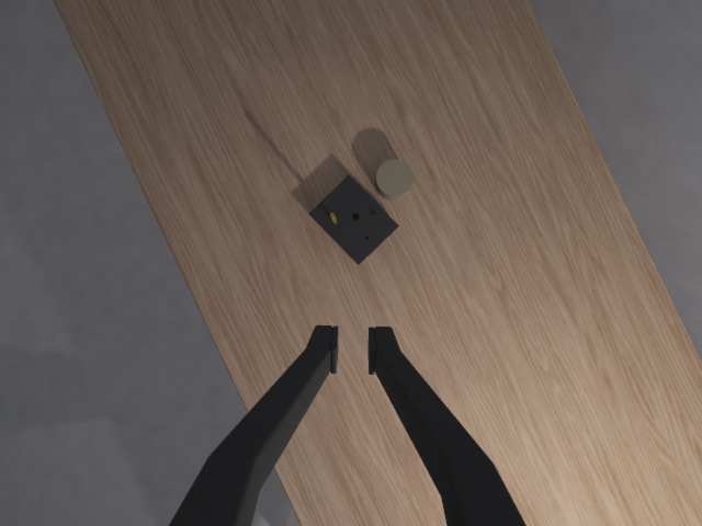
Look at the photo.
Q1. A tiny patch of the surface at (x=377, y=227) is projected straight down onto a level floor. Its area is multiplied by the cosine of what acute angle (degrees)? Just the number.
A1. 0

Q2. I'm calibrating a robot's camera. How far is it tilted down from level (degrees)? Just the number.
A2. 90

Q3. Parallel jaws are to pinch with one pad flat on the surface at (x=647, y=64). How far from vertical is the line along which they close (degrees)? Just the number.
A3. 90

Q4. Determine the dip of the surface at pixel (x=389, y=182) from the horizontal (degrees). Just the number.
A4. 0

